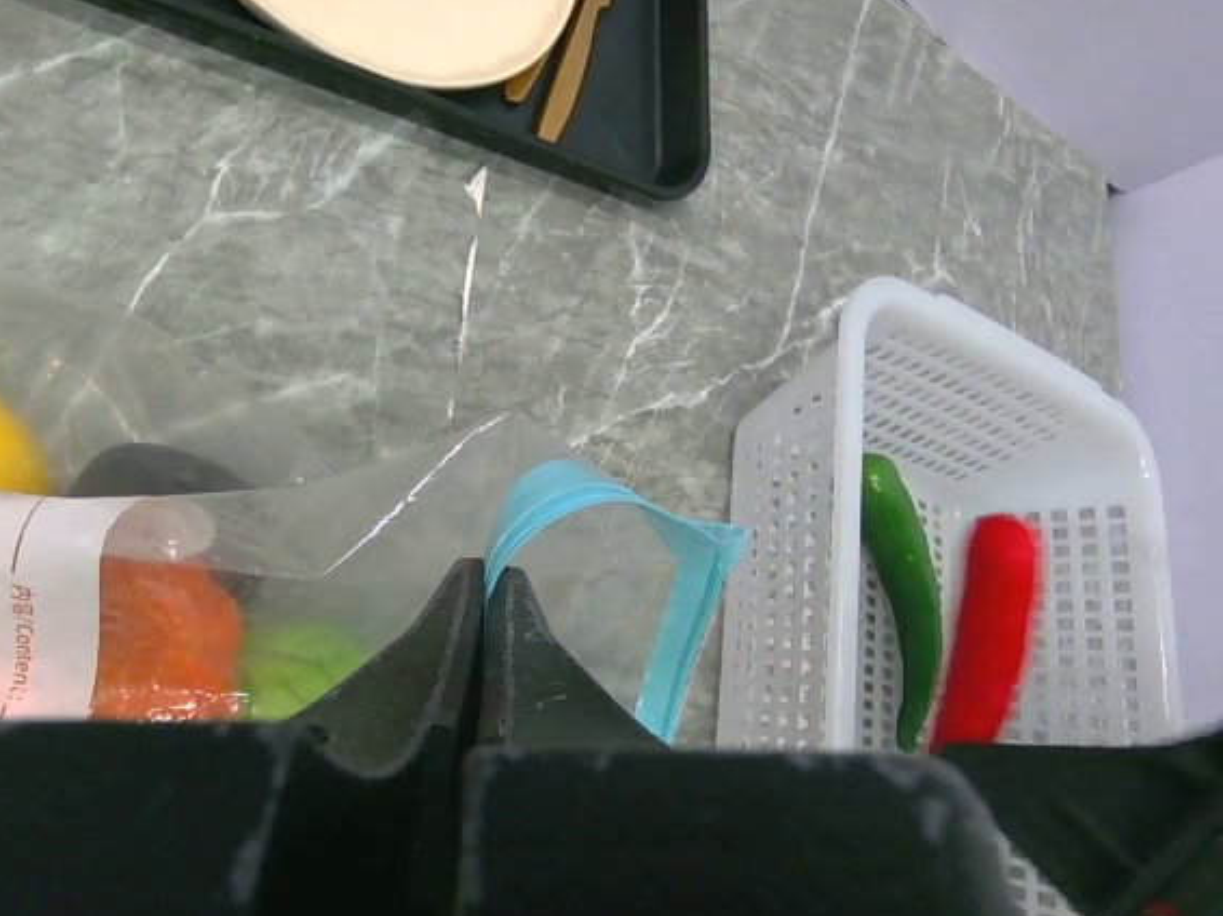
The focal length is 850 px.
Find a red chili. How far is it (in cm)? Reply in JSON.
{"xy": [990, 651], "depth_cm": 34.2}
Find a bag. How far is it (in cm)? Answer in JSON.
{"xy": [24, 580], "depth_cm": 19.7}
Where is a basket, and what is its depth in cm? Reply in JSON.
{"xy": [995, 428], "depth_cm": 46.2}
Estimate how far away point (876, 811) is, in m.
0.032
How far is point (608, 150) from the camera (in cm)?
42.9
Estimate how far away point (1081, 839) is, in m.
0.301
